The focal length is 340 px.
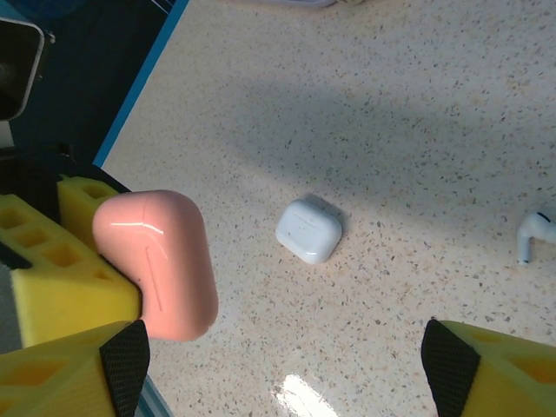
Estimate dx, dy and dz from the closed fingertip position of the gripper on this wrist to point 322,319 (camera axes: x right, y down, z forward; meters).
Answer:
(0.034, 0.052, 0.180)

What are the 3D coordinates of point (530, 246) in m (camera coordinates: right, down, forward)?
(0.155, 0.021, 0.208)

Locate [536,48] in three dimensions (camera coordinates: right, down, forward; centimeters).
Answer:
(18.5, -11.8, 24.2)

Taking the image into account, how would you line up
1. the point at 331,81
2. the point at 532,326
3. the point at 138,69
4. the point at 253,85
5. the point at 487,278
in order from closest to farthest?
the point at 532,326
the point at 487,278
the point at 331,81
the point at 253,85
the point at 138,69

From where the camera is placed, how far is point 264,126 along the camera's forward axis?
386 mm

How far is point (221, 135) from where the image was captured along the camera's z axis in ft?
1.40

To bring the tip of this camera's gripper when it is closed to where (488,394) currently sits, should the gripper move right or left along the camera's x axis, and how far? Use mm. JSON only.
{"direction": "right", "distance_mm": 39}

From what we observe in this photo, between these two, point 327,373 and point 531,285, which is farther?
point 327,373

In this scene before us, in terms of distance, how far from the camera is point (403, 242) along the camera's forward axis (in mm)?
255

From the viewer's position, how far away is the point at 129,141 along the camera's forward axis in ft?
1.89

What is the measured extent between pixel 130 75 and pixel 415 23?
0.56 metres

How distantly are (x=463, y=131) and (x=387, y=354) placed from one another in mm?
173

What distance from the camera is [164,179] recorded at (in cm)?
47.3

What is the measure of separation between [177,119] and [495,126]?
411 millimetres

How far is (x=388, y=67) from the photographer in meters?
0.31

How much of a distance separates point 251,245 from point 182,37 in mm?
432

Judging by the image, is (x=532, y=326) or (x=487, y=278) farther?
(x=487, y=278)

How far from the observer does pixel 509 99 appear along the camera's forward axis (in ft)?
0.79

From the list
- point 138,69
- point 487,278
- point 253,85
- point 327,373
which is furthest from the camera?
point 138,69

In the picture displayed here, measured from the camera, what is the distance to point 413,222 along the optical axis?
255 mm

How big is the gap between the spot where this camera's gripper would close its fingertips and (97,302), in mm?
68

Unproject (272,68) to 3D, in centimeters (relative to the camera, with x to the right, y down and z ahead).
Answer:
(-0.8, -17.4, 41.0)

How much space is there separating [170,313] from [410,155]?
0.23 metres

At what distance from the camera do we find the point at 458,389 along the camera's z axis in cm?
7.5

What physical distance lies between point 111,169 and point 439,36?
524 millimetres

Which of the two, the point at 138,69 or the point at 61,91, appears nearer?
the point at 61,91

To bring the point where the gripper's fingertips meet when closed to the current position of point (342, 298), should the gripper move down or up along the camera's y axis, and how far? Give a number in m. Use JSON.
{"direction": "down", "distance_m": 0.034}
